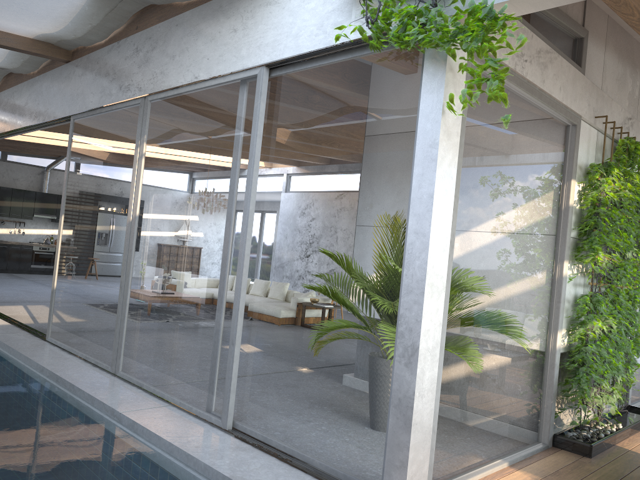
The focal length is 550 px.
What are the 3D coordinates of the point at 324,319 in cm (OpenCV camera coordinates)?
(3, 52, 362)

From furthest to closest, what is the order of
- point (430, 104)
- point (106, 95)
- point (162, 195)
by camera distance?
point (106, 95) → point (162, 195) → point (430, 104)

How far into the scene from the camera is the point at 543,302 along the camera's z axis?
424cm

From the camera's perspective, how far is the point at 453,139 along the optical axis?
3.11 m

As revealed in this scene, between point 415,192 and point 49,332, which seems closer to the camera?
point 415,192

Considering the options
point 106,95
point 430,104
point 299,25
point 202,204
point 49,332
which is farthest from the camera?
point 49,332

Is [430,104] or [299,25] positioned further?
[299,25]

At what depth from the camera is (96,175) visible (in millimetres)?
6077

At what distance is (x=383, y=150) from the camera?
3.40m

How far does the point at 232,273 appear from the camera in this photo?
13.8 ft

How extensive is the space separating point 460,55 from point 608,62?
2568 millimetres

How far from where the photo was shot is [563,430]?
15.0 ft

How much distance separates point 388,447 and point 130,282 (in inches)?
128

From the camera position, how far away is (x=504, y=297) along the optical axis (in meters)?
3.78

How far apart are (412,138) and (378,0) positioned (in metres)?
0.83

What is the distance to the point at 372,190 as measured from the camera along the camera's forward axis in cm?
343

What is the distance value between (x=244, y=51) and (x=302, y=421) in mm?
2797

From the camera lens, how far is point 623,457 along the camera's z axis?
14.2 ft

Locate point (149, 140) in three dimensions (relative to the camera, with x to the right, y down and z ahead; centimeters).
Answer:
(-164, -96, 532)

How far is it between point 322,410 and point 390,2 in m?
2.52

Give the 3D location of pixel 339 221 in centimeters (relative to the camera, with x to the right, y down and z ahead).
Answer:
(12, -12, 360)

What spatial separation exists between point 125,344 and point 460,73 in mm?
3918

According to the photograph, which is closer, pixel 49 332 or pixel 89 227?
pixel 89 227
